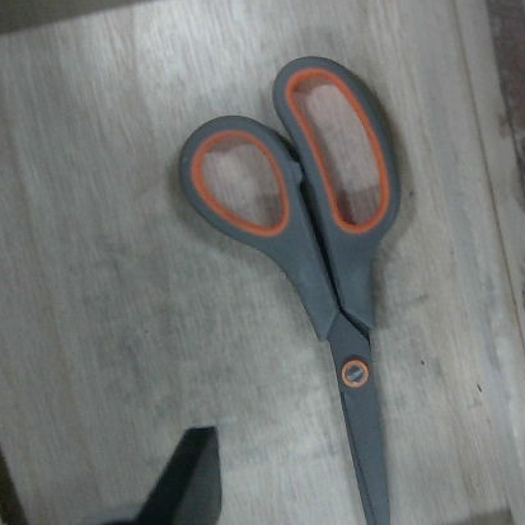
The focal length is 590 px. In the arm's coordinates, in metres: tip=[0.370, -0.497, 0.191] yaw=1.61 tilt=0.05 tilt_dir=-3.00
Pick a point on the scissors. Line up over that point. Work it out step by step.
Scissors: at (324, 251)
Going straight down, the gripper lands at: (383, 355)
Error right in the image ~ -0.022 m
Error up in the image ~ 0.043 m
Image right, in the arm's axes = (cos(yaw), sin(yaw)) = (cos(1.61), sin(1.61)) = (-0.039, 0.999)
Image up, in the arm's axes = (-sin(yaw), cos(yaw)) = (-0.999, -0.039)
Move = error right * image right + error up * image up = -0.022 * (-0.039, 0.999) + 0.043 * (-0.999, -0.039) = (-0.042, -0.024) m
Target = tip + move = (0.370, -0.497) + (-0.042, -0.024) = (0.328, -0.521) m
Length of the move = sqrt((-0.042)**2 + (-0.024)**2) = 0.048 m
Already lined up (within 0.02 m)? 0.048 >= 0.02, so no
